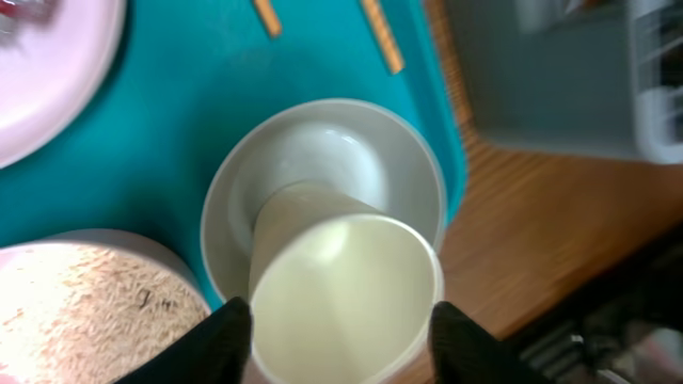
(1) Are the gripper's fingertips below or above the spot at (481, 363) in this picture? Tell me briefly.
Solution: In the picture, the gripper's fingertips are above the spot at (481, 363).
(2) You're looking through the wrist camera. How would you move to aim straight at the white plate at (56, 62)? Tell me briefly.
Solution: 4.8 in to the left and 2.3 in up, roughly.
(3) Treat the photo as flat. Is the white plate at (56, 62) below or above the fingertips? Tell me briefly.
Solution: The white plate at (56, 62) appears above the fingertips in the photo.
